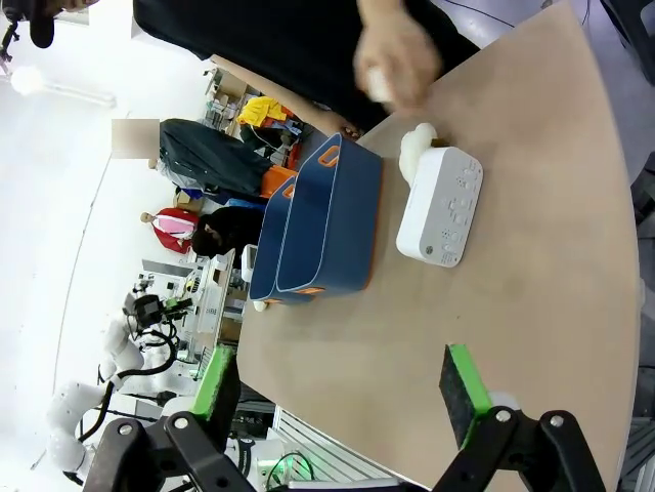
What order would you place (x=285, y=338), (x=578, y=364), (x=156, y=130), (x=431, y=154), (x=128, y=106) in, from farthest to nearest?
(x=128, y=106) → (x=156, y=130) → (x=285, y=338) → (x=431, y=154) → (x=578, y=364)

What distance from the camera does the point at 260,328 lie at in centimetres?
105.2

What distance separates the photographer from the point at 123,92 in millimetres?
3780

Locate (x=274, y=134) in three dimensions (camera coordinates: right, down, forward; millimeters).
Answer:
(-639, -1414, 4244)

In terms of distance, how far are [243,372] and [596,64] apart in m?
1.147

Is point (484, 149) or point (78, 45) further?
point (78, 45)

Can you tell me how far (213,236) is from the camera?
213.6 centimetres

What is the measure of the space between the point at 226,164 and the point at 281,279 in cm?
144.7

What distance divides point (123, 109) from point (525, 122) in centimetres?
489.9

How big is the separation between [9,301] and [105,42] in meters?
3.044

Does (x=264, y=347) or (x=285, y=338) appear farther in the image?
(x=264, y=347)

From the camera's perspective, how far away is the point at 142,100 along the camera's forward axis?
13.023 ft

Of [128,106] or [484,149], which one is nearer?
[484,149]

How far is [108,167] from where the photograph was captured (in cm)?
386.3

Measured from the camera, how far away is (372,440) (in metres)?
0.473

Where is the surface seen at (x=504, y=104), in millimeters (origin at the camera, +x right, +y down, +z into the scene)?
(227, -192, 414)

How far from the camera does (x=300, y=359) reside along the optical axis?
2.470 ft

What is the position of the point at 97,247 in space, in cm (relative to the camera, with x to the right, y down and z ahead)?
(-266.6, -6.6, 371.1)

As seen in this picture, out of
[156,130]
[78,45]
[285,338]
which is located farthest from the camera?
[78,45]

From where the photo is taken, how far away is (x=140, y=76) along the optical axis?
359.5 cm

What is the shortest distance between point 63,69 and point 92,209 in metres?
1.784

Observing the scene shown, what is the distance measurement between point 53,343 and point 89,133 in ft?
8.299

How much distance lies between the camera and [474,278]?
400 mm
